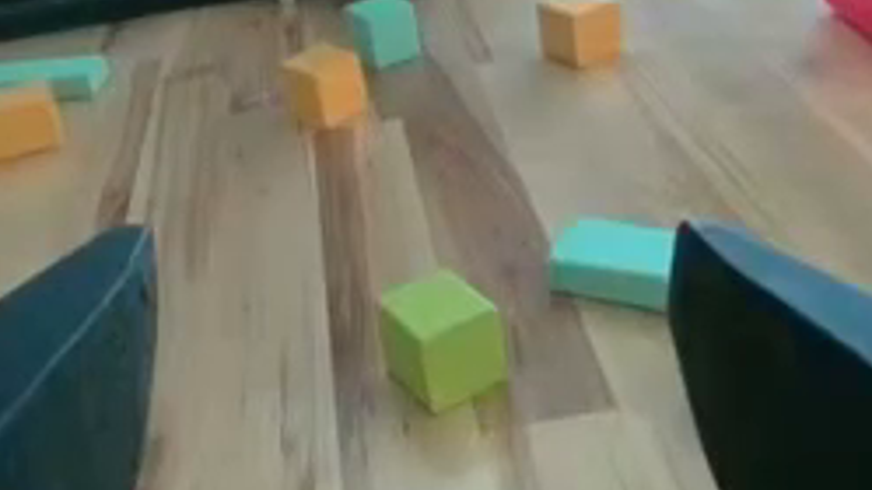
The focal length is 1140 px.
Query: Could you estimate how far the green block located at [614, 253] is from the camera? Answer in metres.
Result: The camera is 0.401 m from the green block located at [614, 253].
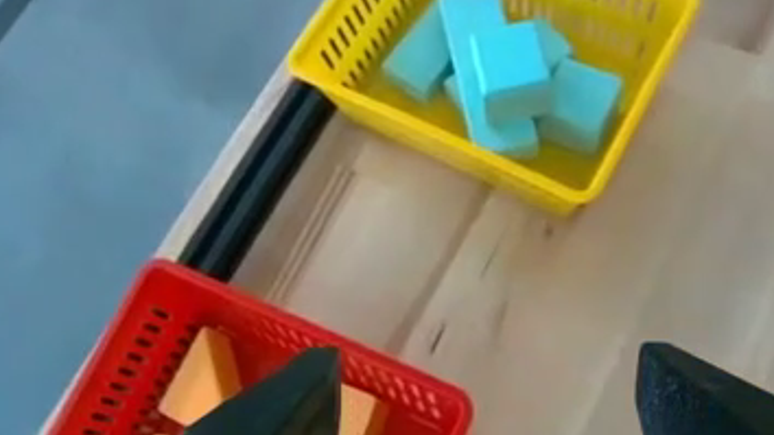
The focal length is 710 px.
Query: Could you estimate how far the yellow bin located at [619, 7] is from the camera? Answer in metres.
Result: The camera is 0.328 m from the yellow bin located at [619, 7].
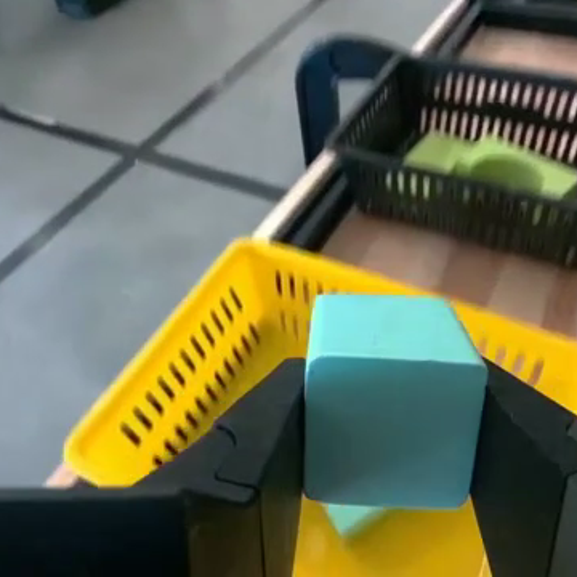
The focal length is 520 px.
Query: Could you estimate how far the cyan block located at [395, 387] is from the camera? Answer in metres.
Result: The camera is 0.084 m from the cyan block located at [395, 387].
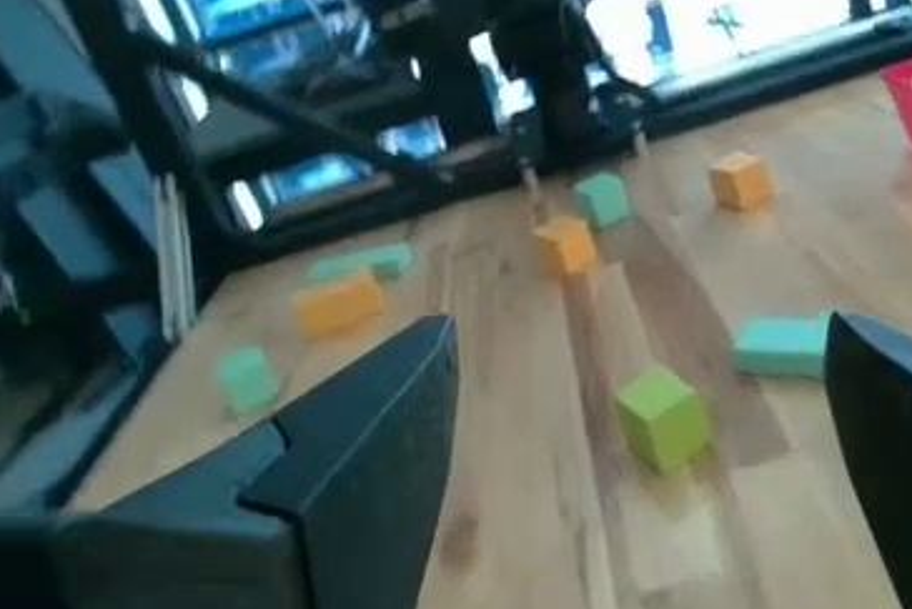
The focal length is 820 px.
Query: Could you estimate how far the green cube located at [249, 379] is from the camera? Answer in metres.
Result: The camera is 0.526 m from the green cube located at [249, 379].
